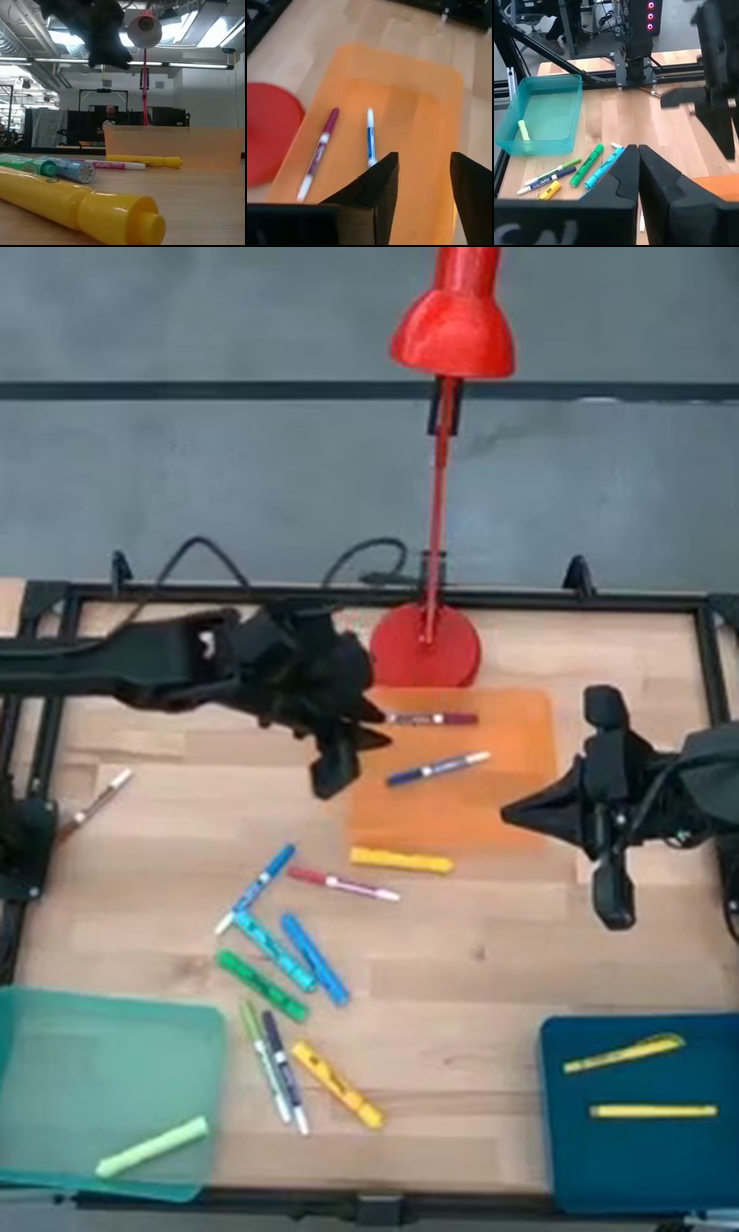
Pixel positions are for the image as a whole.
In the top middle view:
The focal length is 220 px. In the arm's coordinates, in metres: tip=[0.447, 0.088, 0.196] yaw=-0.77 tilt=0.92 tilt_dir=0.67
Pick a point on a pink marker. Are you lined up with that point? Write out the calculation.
Pink marker: at (320, 153)
Spot straight below the gripper: (386, 222)
Error right in the picture ~ -0.093 m
Error up in the picture ~ 0.082 m
Picture right, in the arm's axes = (cos(yaw), sin(yaw)) = (cos(-0.77), sin(-0.77)) = (0.718, -0.696)
Picture up, in the arm's axes = (-sin(yaw), cos(yaw)) = (0.696, 0.718)
Move = error right * picture right + error up * picture up = -0.093 * (0.718, -0.696) + 0.082 * (0.696, 0.718) = (-0.010, 0.124) m
Goal = tip + move = (0.447, 0.088) + (-0.010, 0.124) = (0.437, 0.212) m
Distance to move = sqrt((-0.010)**2 + 0.124**2) = 0.124 m
Lined up (within 0.02 m)? 0.124 >= 0.02, so no
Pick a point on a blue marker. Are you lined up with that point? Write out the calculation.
Blue marker: at (370, 136)
Spot straight below the gripper: (386, 222)
Error right in the picture ~ -0.029 m
Error up in the picture ~ 0.113 m
Picture right, in the arm's axes = (cos(yaw), sin(yaw)) = (cos(-0.77), sin(-0.77)) = (0.718, -0.696)
Picture up, in the arm's axes = (-sin(yaw), cos(yaw)) = (0.696, 0.718)
Move = error right * picture right + error up * picture up = -0.029 * (0.718, -0.696) + 0.113 * (0.696, 0.718) = (0.058, 0.101) m
Goal = tip + move = (0.447, 0.088) + (0.058, 0.101) = (0.505, 0.189) m
Distance to move = sqrt(0.058**2 + 0.101**2) = 0.116 m
Lined up (within 0.02 m)? 0.116 >= 0.02, so no
